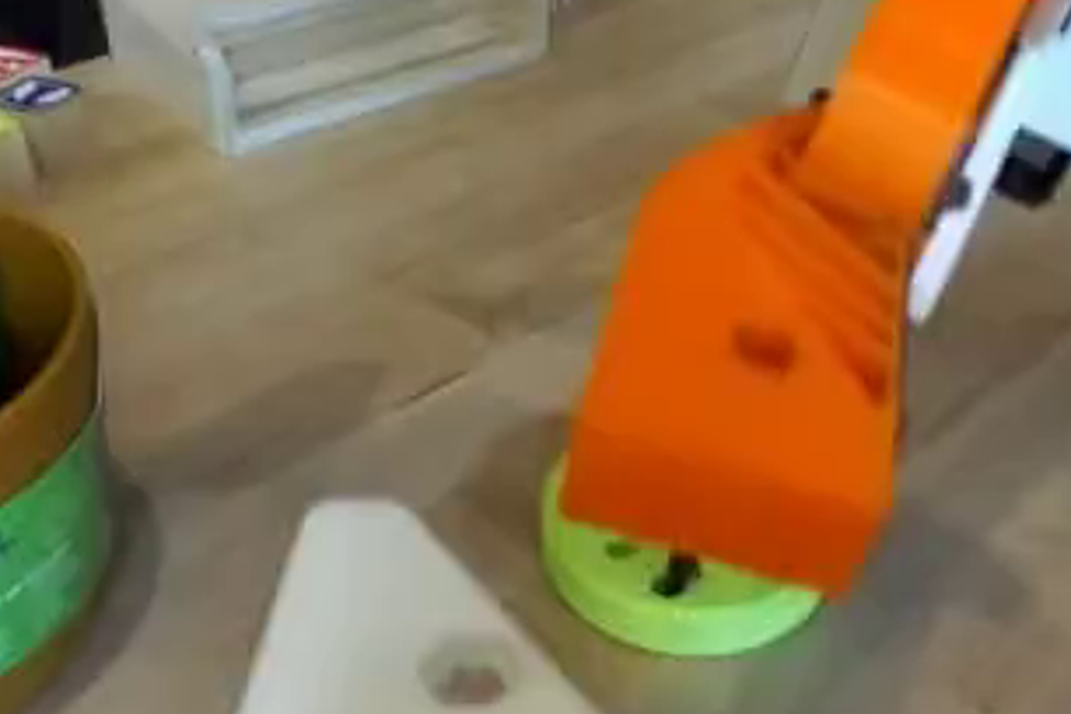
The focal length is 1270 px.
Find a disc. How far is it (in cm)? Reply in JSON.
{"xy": [677, 603], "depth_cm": 35.9}
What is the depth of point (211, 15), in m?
0.573
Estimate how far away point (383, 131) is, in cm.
61.4
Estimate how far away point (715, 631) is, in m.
0.361
